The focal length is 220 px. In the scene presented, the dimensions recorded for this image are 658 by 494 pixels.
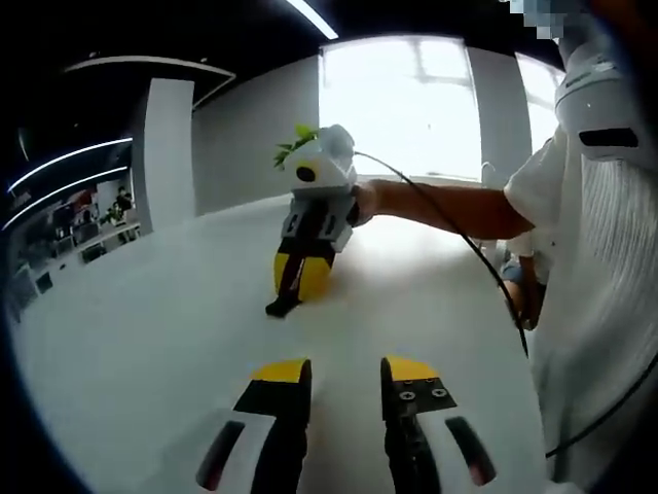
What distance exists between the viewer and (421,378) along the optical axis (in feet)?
0.271

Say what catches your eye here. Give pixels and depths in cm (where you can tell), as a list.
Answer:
- black cable (484, 260)
- forearm (442, 206): 29.2 cm
- black buckle (283, 305): 21.8 cm
- bright window (401, 103)
- white pillar (170, 149): 173.6 cm
- white shirt (601, 309)

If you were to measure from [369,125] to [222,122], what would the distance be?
2113 mm

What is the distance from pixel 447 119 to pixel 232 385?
8.151ft

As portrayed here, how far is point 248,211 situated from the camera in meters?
0.910

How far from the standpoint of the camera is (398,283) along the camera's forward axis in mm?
265

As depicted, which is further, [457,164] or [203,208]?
[203,208]

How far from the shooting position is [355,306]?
226mm

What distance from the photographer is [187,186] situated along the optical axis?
2131mm

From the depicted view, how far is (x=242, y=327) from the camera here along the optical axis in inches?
7.57

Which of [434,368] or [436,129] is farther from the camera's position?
[436,129]

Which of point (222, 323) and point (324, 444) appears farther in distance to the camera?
point (222, 323)

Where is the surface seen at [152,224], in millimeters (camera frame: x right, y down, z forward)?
(-2123, -397, 1789)

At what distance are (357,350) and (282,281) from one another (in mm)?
114

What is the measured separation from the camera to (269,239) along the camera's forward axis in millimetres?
467

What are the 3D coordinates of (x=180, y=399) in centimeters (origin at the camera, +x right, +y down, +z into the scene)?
(-11.8, 10.4, 10.4)

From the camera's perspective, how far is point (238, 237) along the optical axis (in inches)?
19.95

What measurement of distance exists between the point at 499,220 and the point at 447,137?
2.078m
